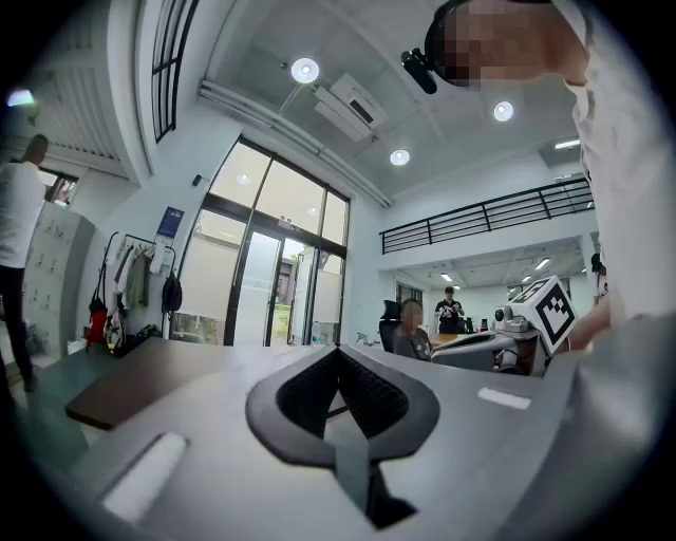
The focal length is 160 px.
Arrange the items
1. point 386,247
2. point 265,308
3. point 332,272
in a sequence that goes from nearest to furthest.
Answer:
1. point 265,308
2. point 332,272
3. point 386,247

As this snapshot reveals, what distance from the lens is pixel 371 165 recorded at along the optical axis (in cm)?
459.3

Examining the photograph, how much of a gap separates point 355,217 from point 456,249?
9.065 ft

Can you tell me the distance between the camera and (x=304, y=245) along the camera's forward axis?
3.713 m

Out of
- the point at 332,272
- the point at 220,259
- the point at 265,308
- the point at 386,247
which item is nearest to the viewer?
the point at 220,259

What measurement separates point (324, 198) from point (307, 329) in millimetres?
3300

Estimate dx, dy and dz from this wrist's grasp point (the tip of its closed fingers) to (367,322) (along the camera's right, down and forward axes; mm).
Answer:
(782, 1454, 4084)

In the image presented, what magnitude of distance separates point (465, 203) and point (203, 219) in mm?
5662

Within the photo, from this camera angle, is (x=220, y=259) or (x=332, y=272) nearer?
(x=220, y=259)

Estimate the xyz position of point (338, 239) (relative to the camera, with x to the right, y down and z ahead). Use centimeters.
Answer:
(1.2, -77.6, 431.9)

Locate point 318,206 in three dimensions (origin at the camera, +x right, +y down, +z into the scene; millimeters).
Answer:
(-504, -1572, 3940)

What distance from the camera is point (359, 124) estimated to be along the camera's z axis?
115.96 inches

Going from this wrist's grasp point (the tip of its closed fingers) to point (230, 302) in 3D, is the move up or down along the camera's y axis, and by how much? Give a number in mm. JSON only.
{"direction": "down", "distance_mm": 535}

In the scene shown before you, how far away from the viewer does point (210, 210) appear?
2250 mm

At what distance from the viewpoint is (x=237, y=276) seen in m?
2.483

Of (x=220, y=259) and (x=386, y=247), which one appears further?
(x=386, y=247)

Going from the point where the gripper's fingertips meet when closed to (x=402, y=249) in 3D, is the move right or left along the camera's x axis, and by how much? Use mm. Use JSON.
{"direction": "right", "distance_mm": 1850}

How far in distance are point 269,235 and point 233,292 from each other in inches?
50.21

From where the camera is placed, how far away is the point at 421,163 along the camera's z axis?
13.211 ft

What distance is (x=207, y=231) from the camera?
2.215 meters

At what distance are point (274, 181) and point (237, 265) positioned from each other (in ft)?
6.609

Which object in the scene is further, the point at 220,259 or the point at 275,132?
the point at 275,132

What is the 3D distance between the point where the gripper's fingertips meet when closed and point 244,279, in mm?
2985

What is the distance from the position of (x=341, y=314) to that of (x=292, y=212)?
2.710 metres

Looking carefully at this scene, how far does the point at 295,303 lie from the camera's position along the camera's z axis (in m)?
3.658

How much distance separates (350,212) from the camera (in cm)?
463.6

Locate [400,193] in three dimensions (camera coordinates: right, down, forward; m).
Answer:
(2.117, -2.495, 4.921)
